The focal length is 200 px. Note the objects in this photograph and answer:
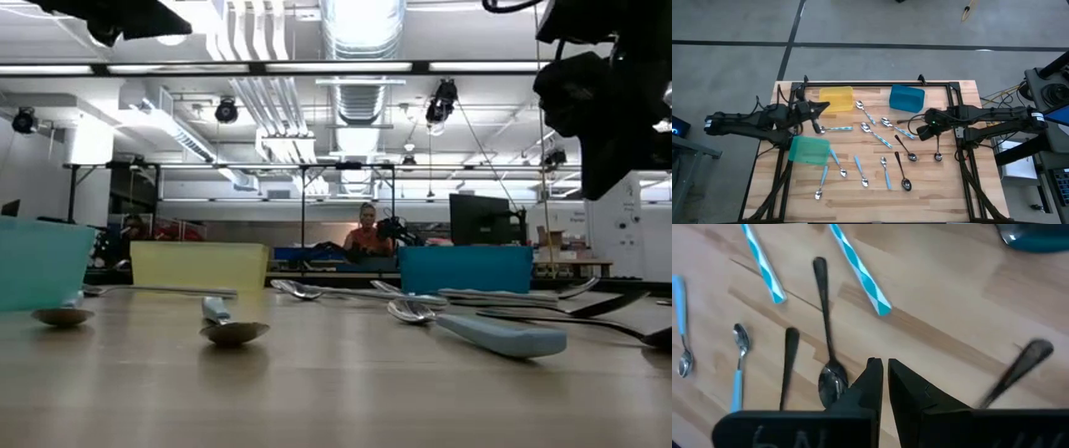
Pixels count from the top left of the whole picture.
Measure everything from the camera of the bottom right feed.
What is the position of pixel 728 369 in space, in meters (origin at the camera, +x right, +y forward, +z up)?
(-0.214, 0.304, -0.052)

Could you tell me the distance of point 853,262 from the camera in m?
0.201

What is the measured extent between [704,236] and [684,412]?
0.992 feet

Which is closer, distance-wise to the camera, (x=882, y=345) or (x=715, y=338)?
(x=882, y=345)

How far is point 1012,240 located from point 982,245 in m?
0.021

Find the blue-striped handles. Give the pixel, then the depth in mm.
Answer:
(858, 268), 200 mm

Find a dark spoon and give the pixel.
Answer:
(827,342)

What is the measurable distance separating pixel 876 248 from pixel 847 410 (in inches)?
7.13

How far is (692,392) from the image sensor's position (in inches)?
13.48

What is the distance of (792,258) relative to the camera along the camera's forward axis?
0.776 feet

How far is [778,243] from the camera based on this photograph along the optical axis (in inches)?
9.45

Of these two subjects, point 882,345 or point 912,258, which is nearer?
point 912,258

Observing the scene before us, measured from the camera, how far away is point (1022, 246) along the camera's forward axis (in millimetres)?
160

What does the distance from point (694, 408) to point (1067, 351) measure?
20.20 inches

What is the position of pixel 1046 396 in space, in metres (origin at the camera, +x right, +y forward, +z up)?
(0.153, 0.173, -0.053)

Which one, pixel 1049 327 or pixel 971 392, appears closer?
pixel 1049 327

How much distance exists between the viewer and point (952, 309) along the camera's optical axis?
0.188 meters

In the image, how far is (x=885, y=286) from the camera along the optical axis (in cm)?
20.6

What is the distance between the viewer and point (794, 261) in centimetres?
23.6
